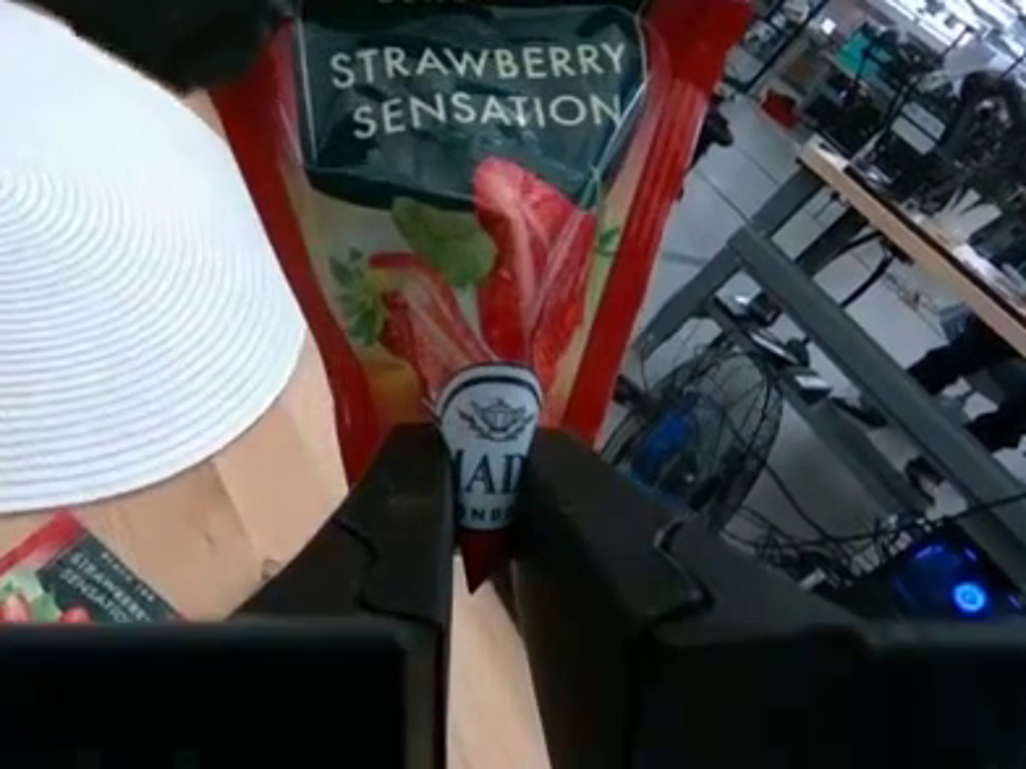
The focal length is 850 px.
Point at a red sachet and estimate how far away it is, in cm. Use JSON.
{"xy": [461, 116], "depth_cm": 9.8}
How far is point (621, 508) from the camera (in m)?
0.08
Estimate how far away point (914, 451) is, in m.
2.13
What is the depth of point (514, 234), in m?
0.10
